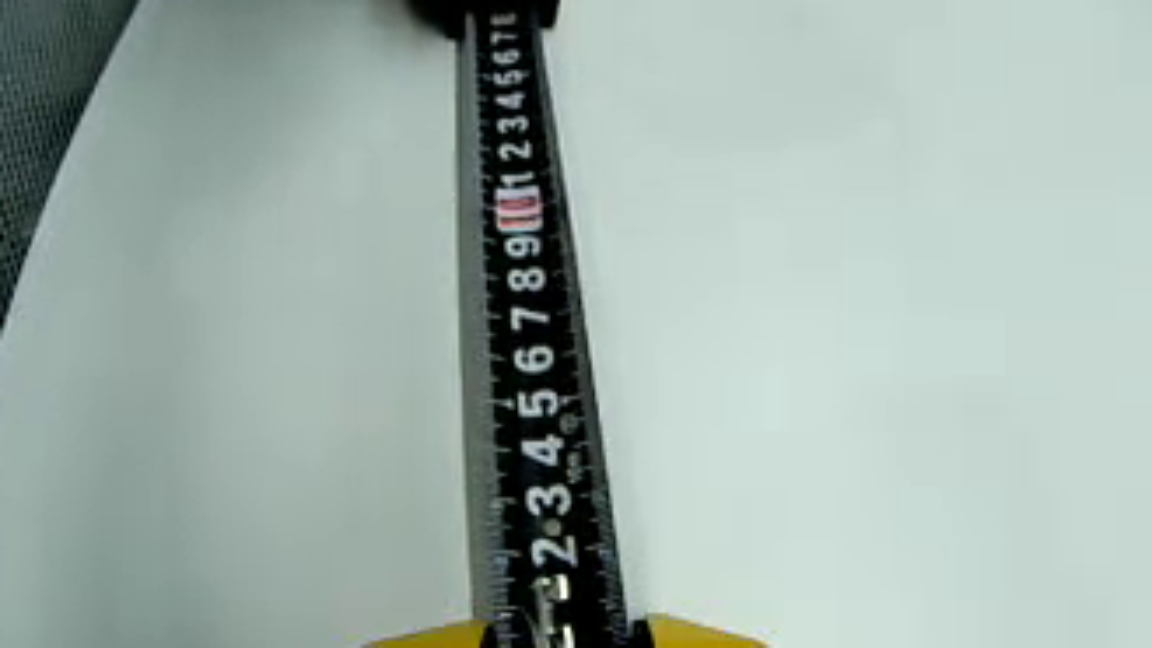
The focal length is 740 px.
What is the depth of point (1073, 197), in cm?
18.1
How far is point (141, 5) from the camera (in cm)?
25.7
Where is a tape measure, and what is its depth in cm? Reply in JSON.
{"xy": [551, 593], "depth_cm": 12.3}
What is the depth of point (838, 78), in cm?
20.9
